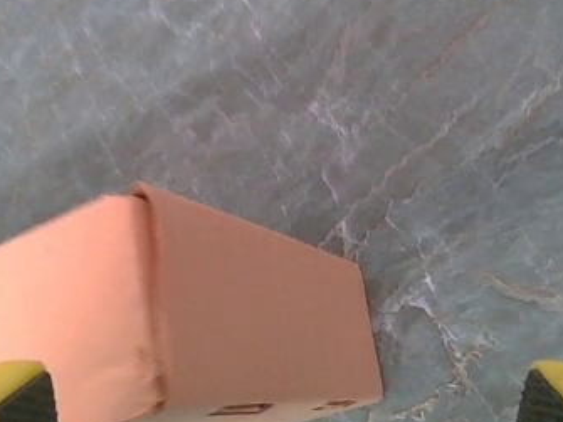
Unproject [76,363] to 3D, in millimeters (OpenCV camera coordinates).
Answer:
(-38, 28, 124)

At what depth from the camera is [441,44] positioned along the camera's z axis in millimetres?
209

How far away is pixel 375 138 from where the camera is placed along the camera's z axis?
0.213m

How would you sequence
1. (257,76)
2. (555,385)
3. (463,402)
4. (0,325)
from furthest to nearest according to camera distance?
(257,76) → (463,402) → (0,325) → (555,385)

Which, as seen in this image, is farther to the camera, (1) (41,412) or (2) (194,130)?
(2) (194,130)

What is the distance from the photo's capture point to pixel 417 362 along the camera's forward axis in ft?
0.634

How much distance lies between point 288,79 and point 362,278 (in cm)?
7.7

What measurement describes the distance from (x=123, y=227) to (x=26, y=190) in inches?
7.20

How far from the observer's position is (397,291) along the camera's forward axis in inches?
7.88

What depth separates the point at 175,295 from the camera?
12.5cm

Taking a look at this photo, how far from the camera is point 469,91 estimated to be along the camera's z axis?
0.661 ft

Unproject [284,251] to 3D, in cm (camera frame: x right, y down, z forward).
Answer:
(0.1, 1.0, 16.7)

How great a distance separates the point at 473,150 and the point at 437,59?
0.033 metres

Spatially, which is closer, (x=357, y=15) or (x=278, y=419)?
(x=278, y=419)

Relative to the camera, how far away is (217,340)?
13.3 cm

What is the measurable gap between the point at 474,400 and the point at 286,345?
62 mm

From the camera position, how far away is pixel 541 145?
0.618 feet

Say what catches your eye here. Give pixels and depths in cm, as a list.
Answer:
- box (246, 318): 14.4 cm
